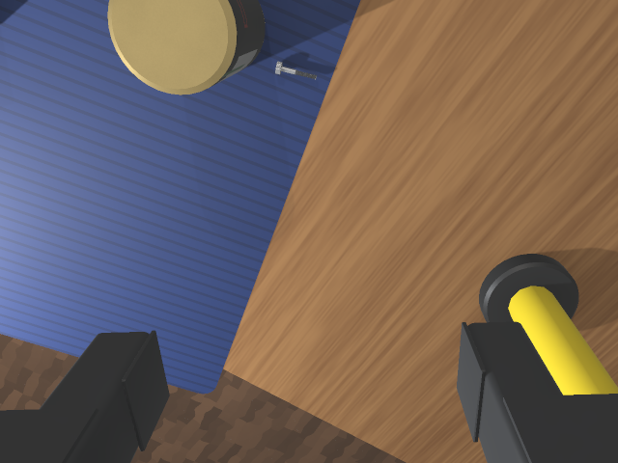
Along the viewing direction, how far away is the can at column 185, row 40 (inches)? 11.3 inches
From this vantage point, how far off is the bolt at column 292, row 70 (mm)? 388 millimetres
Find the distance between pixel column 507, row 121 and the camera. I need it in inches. 15.6 inches
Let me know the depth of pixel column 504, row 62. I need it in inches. 14.8 inches
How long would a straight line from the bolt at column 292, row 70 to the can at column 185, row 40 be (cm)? 11.7 centimetres
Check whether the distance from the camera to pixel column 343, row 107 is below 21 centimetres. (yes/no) No
